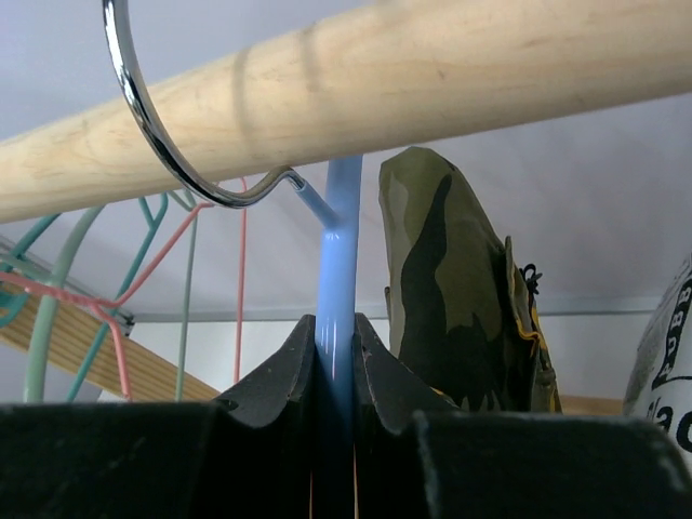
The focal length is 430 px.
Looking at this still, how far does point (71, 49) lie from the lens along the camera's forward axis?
42.2 cm

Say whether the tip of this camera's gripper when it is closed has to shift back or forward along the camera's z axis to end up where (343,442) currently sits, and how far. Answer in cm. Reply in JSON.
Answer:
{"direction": "back", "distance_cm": 4.5}

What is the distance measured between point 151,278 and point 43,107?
0.42 m

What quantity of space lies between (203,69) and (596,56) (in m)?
0.08

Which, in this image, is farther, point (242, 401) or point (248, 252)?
point (248, 252)

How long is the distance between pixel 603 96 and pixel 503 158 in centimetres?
39.3

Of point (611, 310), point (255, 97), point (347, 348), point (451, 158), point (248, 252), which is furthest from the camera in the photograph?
point (248, 252)

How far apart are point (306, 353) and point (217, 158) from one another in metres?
0.05

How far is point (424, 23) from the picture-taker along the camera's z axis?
69 millimetres

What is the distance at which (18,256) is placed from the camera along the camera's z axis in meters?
0.30

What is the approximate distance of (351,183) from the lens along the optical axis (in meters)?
0.13

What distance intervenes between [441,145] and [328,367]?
37.6 cm

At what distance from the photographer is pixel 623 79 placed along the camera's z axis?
2.54 inches

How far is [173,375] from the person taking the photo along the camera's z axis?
0.43m

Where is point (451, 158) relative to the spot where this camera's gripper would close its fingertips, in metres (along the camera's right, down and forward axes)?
(0.116, -0.131, 0.300)

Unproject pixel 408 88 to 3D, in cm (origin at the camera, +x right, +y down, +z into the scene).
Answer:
(1.1, -3.1, 7.4)

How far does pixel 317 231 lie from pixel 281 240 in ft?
0.22

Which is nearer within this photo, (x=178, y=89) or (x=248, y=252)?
(x=178, y=89)

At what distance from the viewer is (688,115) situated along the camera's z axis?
1.160 ft

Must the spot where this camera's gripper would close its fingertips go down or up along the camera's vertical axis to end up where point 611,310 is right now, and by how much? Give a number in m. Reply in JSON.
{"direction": "down", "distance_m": 0.046}

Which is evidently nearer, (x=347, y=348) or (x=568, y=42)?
(x=568, y=42)

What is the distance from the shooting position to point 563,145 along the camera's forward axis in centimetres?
40.5

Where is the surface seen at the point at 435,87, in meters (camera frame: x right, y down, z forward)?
(0.015, -0.030, 0.073)

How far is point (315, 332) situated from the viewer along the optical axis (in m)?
0.12

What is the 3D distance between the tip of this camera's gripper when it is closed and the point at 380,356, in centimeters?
4.5

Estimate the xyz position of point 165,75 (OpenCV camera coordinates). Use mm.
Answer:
(-183, -191, 427)

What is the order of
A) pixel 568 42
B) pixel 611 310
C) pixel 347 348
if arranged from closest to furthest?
1. pixel 568 42
2. pixel 347 348
3. pixel 611 310
